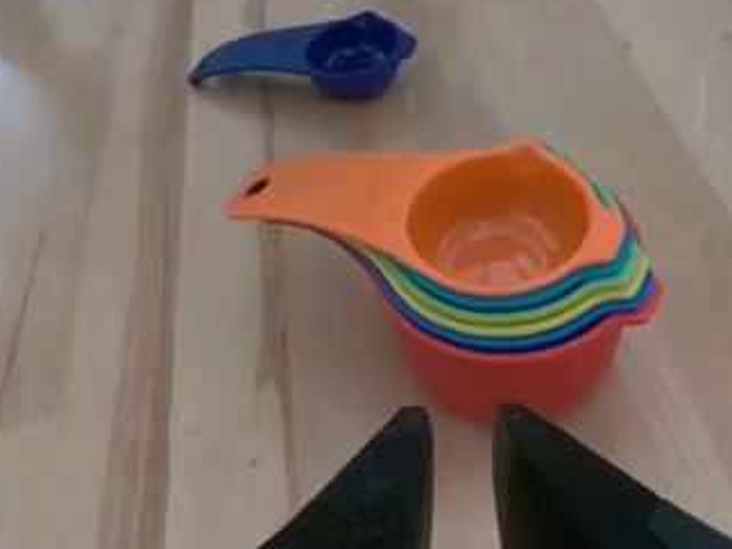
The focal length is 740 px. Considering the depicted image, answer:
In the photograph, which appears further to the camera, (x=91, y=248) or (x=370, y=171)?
(x=91, y=248)

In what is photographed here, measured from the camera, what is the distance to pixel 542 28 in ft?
1.32

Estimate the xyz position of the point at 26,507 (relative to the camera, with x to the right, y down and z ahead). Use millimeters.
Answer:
(-124, 85, 267)

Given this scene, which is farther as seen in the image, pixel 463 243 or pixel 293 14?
pixel 293 14

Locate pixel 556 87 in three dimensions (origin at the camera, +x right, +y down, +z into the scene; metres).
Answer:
(0.095, -0.092, 0.367)

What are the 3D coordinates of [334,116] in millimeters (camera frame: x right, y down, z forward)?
(-16, -80, 382)

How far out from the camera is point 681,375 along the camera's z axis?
0.834 feet

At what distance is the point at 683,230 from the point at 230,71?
0.25m

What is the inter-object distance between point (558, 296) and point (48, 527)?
195mm

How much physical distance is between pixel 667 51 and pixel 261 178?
229mm

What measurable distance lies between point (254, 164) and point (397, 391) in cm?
15.3

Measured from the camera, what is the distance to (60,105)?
433mm

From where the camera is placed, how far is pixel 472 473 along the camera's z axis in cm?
24.5

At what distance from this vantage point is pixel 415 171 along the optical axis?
0.24 m

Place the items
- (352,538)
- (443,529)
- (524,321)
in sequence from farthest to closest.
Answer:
(443,529)
(524,321)
(352,538)

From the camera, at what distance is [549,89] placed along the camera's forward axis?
0.37 meters

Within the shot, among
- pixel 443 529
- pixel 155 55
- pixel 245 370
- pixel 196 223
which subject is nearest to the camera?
pixel 443 529

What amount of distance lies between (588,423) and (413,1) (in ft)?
0.95

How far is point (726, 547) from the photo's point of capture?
6.2 cm

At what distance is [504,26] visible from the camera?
1.341ft

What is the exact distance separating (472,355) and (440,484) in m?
0.06

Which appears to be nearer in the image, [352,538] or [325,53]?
[352,538]

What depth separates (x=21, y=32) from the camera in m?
0.50
